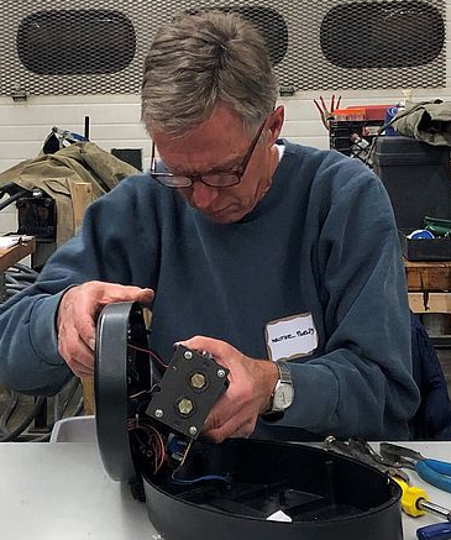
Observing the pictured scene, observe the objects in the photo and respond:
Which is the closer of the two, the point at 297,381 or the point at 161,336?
the point at 297,381

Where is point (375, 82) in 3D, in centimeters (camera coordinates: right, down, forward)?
(78, -98, 457)

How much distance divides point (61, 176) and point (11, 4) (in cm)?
184

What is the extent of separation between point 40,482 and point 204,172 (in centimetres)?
47

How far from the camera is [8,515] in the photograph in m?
1.00

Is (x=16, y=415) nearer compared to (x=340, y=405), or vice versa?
(x=340, y=405)

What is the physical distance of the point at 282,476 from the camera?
3.24 ft

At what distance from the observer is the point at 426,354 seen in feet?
5.09

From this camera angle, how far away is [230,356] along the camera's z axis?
3.13 feet

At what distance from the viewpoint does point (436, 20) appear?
454 centimetres

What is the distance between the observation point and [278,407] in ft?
3.48

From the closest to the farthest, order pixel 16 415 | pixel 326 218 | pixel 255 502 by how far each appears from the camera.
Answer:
pixel 255 502 → pixel 326 218 → pixel 16 415

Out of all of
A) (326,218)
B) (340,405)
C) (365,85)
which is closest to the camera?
(340,405)

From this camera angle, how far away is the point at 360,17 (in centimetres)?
454

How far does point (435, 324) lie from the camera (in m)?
4.38

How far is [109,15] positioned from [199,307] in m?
3.57

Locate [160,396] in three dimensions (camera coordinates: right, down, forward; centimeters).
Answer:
(-7, 13, 89)

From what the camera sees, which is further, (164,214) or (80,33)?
(80,33)

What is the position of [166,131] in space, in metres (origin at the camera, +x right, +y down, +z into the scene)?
(-0.08, -0.19, 1.22)

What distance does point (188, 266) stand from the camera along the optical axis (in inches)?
55.6

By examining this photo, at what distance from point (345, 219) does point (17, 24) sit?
12.4ft

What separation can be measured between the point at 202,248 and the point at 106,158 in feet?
6.95

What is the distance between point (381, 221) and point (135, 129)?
11.5 feet
